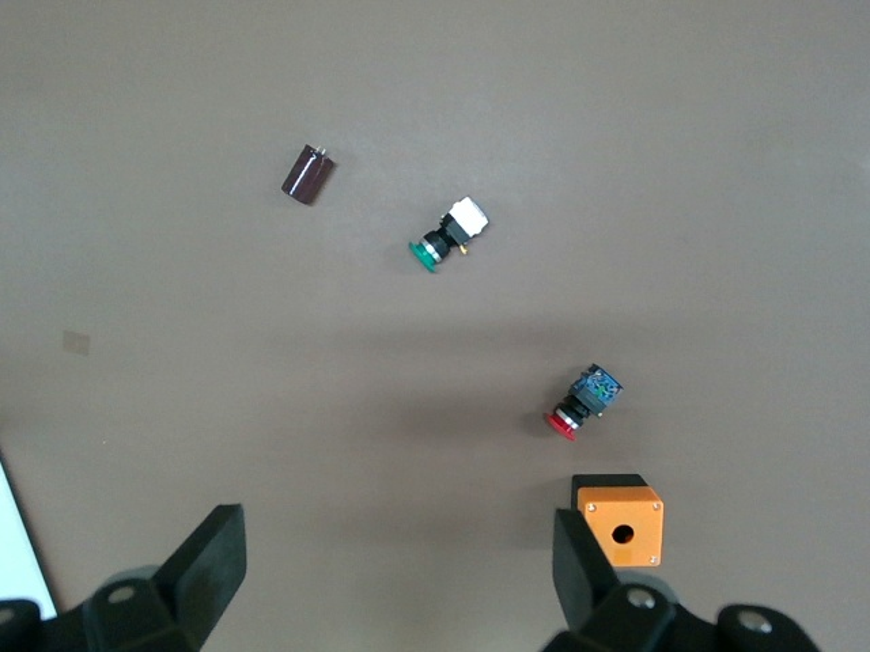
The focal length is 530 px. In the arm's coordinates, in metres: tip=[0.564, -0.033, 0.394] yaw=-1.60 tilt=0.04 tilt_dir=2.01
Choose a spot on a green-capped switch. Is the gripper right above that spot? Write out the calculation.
Green-capped switch: at (449, 235)
Spot straight below the gripper: (439, 333)
Gap right in the image ≈ 0.012 m
Gap up in the image ≈ 0.101 m
Image right, in the arm's axes = (cos(yaw), sin(yaw)) = (cos(-1.60), sin(-1.60)) = (-0.029, -1.000)
Image up, in the arm's axes = (-sin(yaw), cos(yaw)) = (1.000, -0.029)
Move = gap right × image right + gap up × image up = 0.012 × (-0.029, -1.000) + 0.101 × (1.000, -0.029) = (0.101, -0.015) m
Goal = tip + move = (0.564, -0.033) + (0.101, -0.015) = (0.665, -0.048) m
Length of the move = √(0.101² + (-0.015)²) = 0.102 m
Lined up (within 0.02 m)? 0.102 ≥ 0.02, so no
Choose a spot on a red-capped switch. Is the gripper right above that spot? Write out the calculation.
Red-capped switch: at (583, 402)
Spot straight below the gripper: (439, 333)
Gap right in the image ≈ 0.148 m
Gap up in the image ≈ -0.069 m
Image right, in the arm's axes = (cos(yaw), sin(yaw)) = (cos(-1.60), sin(-1.60)) = (-0.029, -1.000)
Image up, in the arm's axes = (-sin(yaw), cos(yaw)) = (1.000, -0.029)
Move = gap right × image right + gap up × image up = 0.148 × (-0.029, -1.000) + (-0.069) × (1.000, -0.029) = (-0.073, -0.146) m
Goal = tip + move = (0.564, -0.033) + (-0.073, -0.146) = (0.491, -0.179) m
Length of the move = √((-0.073)² + (-0.146)²) = 0.163 m
Lined up (within 0.02 m)? 0.163 ≥ 0.02, so no
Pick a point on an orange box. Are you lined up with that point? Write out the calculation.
Orange box: at (619, 519)
Spot straight below the gripper: (439, 333)
Gap right in the image ≈ 0.178 m
Gap up in the image ≈ -0.182 m
Image right, in the arm's axes = (cos(yaw), sin(yaw)) = (cos(-1.60), sin(-1.60)) = (-0.029, -1.000)
Image up, in the arm's axes = (-sin(yaw), cos(yaw)) = (1.000, -0.029)
Move = gap right × image right + gap up × image up = 0.178 × (-0.029, -1.000) + (-0.182) × (1.000, -0.029) = (-0.187, -0.173) m
Goal = tip + move = (0.564, -0.033) + (-0.187, -0.173) = (0.377, -0.206) m
Length of the move = √((-0.187)² + (-0.173)²) = 0.255 m
Lined up (within 0.02 m)? 0.255 ≥ 0.02, so no
